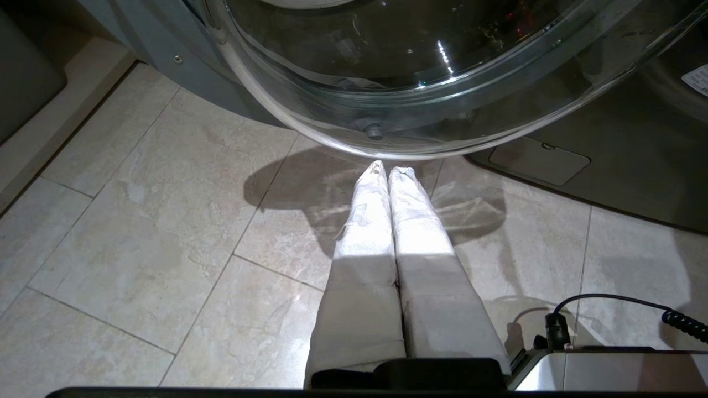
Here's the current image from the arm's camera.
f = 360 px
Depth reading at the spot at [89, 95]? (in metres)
0.841 meters
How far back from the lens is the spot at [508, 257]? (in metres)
0.733 meters
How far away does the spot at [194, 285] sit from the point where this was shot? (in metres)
0.718 meters
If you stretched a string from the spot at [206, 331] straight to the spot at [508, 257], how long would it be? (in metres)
0.612 meters
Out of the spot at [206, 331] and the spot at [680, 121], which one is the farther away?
the spot at [206, 331]
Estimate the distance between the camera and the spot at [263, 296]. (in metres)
0.710 meters
